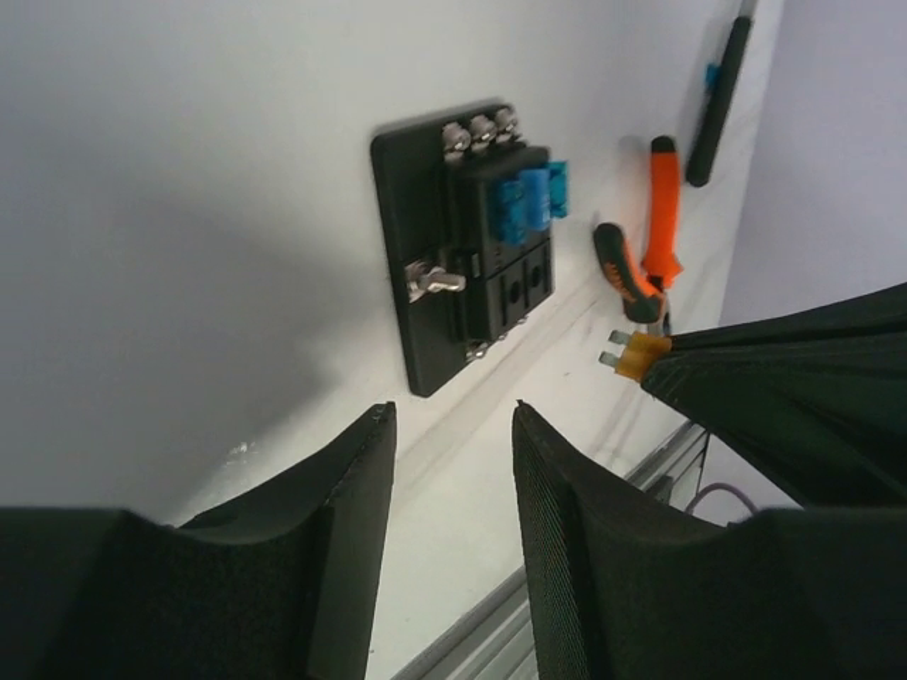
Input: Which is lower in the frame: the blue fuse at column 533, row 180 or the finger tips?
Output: the finger tips
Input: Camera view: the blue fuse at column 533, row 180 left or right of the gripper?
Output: right
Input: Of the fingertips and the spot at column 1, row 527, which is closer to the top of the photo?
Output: the fingertips
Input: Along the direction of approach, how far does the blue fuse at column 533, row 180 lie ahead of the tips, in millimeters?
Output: roughly 69mm
